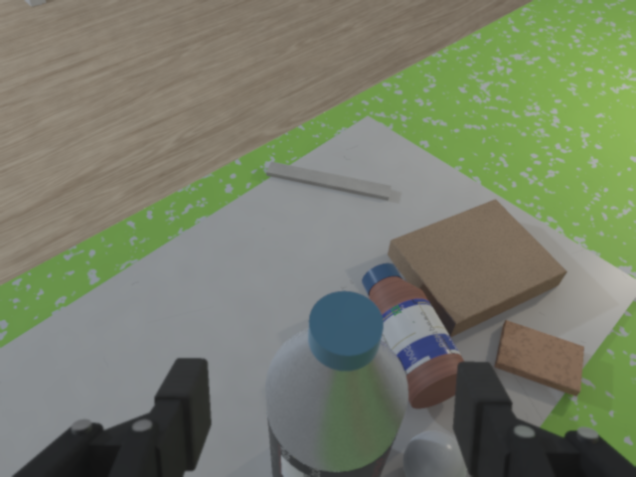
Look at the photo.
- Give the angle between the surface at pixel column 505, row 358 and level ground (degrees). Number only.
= 1
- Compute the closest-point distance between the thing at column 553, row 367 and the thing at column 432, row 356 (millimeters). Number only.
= 35
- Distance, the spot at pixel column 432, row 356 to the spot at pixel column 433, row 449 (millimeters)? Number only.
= 60
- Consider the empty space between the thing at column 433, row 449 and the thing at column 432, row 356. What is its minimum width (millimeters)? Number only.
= 21
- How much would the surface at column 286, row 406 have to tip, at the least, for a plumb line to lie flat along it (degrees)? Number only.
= 30
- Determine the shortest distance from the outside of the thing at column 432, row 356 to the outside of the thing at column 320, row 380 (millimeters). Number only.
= 36
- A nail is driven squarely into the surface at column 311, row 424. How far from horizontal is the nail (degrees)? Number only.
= 30
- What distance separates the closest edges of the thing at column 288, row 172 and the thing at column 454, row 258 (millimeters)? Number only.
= 57
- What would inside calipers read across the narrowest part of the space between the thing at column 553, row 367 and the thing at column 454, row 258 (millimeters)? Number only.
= 9
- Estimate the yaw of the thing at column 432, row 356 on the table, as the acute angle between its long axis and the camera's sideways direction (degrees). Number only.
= 69
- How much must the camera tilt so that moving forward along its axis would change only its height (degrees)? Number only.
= 40
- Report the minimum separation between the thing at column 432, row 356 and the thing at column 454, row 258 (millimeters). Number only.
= 10
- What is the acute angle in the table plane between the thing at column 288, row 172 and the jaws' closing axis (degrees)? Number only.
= 13
